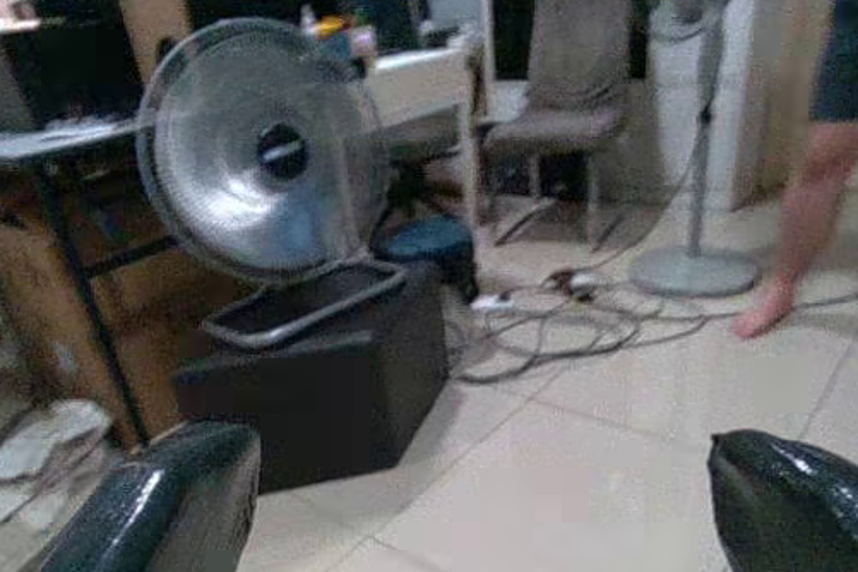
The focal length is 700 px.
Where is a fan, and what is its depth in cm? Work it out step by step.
Pixel: (259, 141)
Endpoints: (163, 218), (380, 128)
Size in pixels = sqrt((380 - 163)^2 + (218 - 128)^2) = 235 px
Physical size: about 42.2 cm
Distance from the camera = focal length * physical size / size in pixels = 700 * 42.2 / 235 = 125.7 cm
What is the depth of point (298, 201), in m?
1.222
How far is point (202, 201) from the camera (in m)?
1.143
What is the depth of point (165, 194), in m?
1.113
